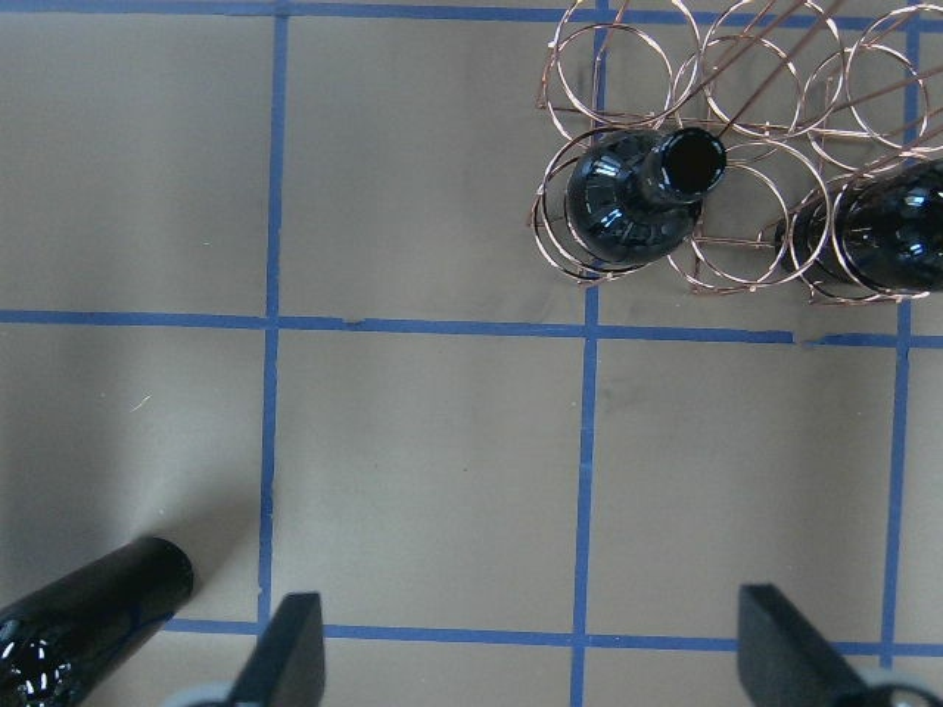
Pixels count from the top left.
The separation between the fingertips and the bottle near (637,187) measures 20 centimetres.
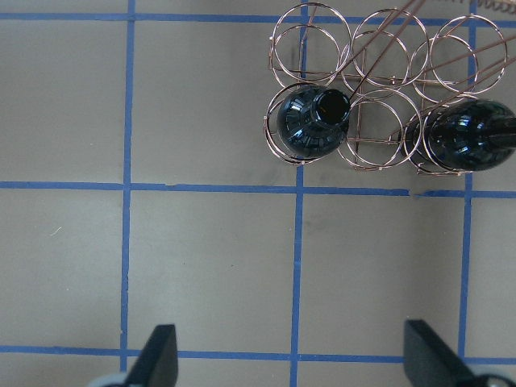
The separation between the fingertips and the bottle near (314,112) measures 17 centimetres.
